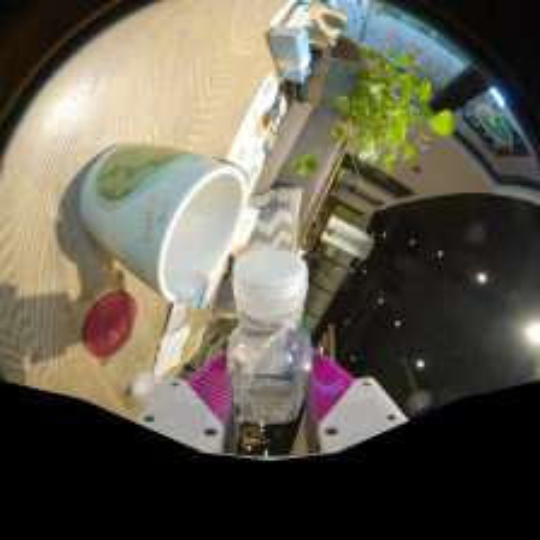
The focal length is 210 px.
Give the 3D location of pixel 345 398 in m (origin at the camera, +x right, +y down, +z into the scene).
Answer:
(0.036, 0.062, 0.082)

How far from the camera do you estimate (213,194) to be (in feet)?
0.442

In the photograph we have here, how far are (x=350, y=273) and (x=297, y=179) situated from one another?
208.68 inches

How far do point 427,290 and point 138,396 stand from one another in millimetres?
3626

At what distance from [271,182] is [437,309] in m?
2.856

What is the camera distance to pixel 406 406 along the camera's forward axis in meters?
2.011

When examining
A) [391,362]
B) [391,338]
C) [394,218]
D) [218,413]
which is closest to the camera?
[218,413]

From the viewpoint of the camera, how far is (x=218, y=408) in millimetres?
77

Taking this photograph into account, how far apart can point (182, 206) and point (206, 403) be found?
0.288ft

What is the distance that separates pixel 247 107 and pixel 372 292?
207.08 inches

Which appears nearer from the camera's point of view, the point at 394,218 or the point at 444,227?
the point at 444,227

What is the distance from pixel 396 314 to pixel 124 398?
162.26 inches

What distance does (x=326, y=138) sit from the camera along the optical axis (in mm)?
1161

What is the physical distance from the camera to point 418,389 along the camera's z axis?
1960 millimetres

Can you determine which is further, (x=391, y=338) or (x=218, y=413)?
(x=391, y=338)

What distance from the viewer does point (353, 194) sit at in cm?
532.6

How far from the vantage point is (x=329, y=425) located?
0.065 meters

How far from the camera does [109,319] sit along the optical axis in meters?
0.172

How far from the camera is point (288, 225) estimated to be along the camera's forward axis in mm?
1209

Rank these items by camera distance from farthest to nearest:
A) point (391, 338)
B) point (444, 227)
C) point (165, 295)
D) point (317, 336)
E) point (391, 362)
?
point (317, 336), point (391, 338), point (391, 362), point (444, 227), point (165, 295)

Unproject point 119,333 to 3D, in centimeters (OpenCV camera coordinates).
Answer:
(-18.3, 7.8, 19.7)

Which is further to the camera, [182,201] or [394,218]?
[394,218]

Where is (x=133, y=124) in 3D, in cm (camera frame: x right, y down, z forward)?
(-10.2, -10.8, 10.0)
